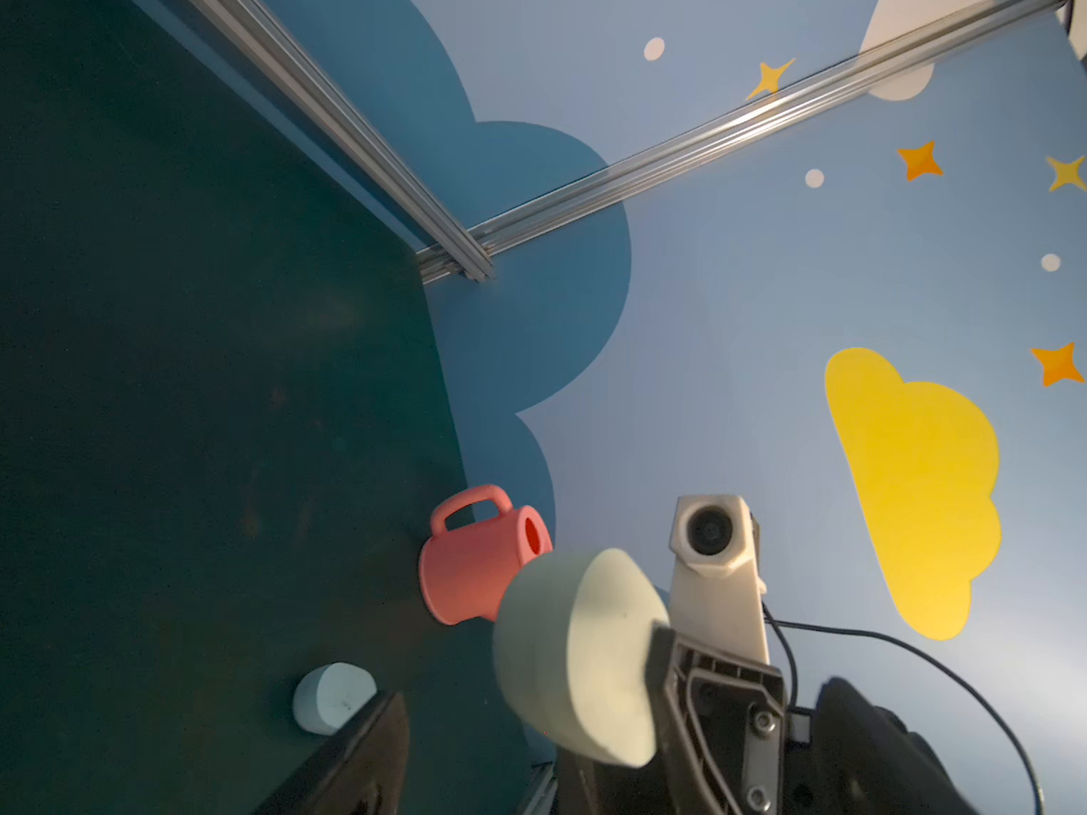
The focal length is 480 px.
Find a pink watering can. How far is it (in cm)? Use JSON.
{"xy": [475, 552], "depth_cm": 46.3}
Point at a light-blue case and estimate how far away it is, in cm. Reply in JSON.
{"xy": [331, 696], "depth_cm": 32.2}
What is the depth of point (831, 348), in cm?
59.9
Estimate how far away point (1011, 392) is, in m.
0.559
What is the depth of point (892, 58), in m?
0.594
